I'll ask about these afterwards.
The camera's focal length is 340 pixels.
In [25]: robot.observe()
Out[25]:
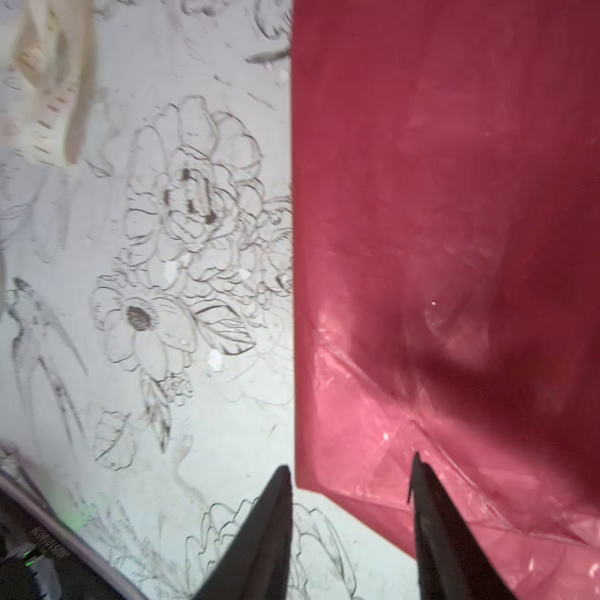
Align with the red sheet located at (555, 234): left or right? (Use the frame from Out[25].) right
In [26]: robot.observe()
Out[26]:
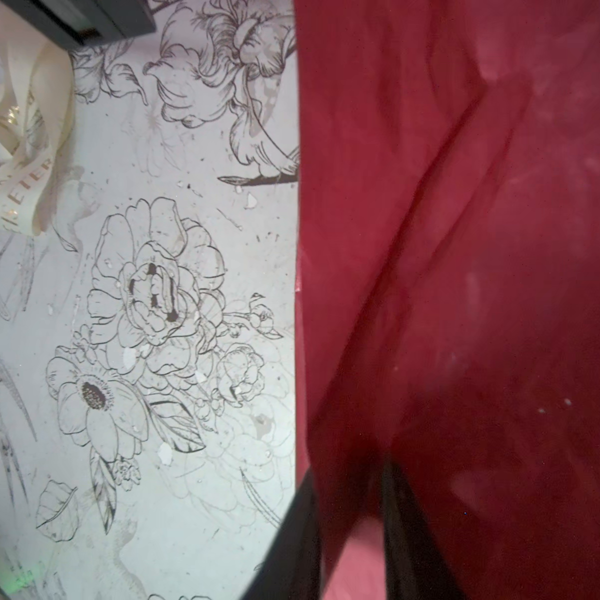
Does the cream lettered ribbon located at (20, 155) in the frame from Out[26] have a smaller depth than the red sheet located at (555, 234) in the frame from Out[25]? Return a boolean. False
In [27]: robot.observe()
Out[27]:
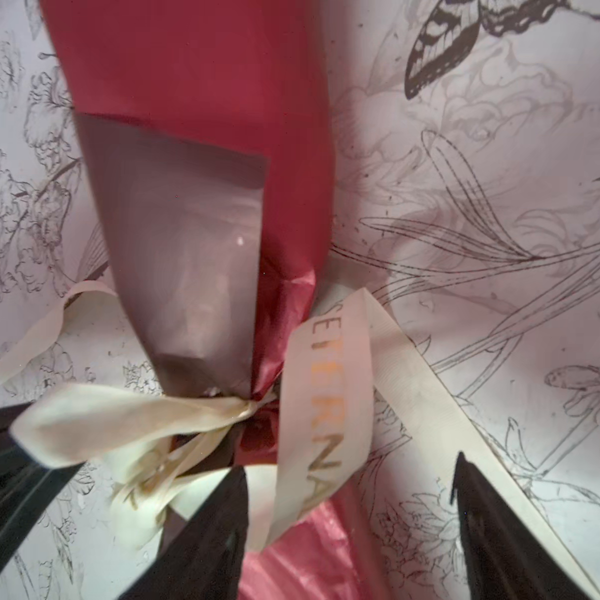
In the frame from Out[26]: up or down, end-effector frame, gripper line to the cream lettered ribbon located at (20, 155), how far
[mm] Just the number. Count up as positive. +63
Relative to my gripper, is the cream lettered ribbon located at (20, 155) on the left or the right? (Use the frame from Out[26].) left
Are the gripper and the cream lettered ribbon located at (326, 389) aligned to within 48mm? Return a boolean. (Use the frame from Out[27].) True
